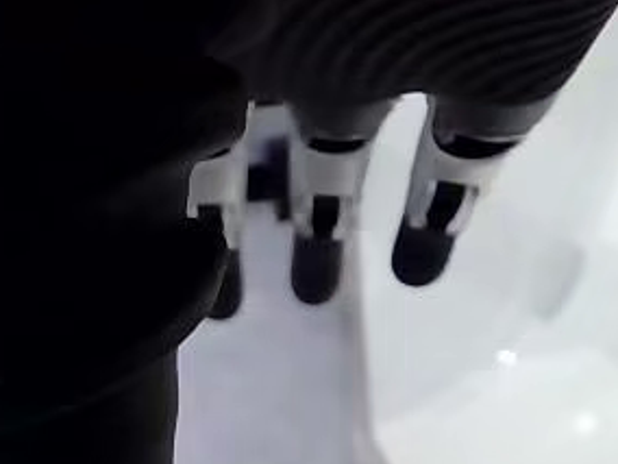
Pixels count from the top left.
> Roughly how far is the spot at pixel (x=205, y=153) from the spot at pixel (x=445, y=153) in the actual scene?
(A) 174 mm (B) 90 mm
B
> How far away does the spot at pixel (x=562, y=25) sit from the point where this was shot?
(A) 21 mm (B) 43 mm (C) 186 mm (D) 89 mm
D
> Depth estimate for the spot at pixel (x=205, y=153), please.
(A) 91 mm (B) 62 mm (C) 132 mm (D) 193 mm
B
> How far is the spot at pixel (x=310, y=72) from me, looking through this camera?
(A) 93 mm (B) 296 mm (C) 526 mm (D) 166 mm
A
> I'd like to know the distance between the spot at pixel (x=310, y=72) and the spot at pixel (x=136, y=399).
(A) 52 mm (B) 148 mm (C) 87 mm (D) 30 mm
A
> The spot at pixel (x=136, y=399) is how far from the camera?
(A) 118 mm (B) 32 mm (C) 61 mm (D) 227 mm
C
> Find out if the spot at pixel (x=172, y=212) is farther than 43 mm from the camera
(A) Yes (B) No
A
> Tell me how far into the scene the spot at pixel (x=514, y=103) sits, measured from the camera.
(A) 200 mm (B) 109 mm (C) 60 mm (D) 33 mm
B
